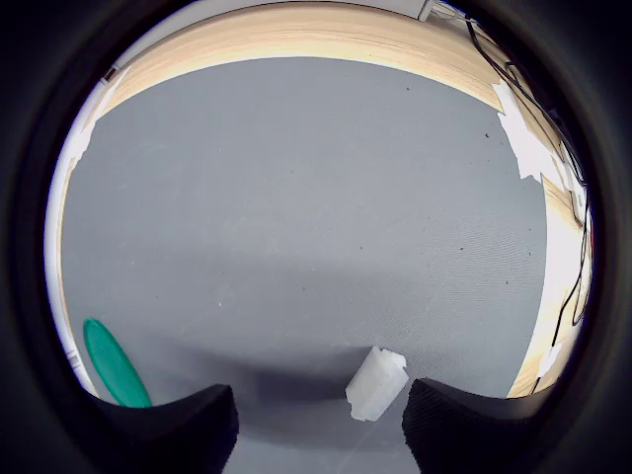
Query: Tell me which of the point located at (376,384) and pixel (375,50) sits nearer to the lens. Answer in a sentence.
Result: Of the point located at (376,384) and pixel (375,50), nearest the camera position is the point located at (376,384).
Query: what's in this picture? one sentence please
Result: a fisheye view from a gripper over a grey surface with a pale wooden border, with a small white blocky object near the dark gripper fingers, a green elongated object at the lower left and some black cables on the right.
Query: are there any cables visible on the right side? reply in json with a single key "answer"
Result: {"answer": "yes"}
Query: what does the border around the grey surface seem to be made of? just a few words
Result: light-coloured wood
